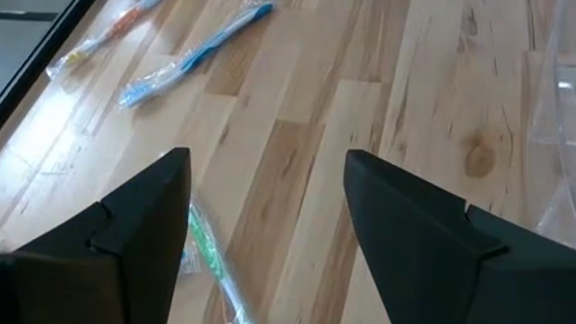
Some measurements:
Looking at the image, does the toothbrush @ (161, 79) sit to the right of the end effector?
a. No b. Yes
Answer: a
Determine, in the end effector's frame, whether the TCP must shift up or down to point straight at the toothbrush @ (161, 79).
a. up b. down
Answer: b
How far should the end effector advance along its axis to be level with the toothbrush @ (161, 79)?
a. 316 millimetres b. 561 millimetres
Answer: a
